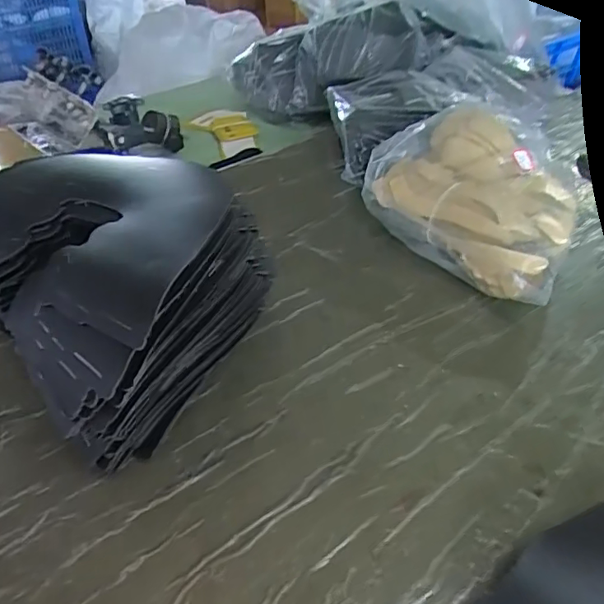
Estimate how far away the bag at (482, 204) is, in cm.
61.7
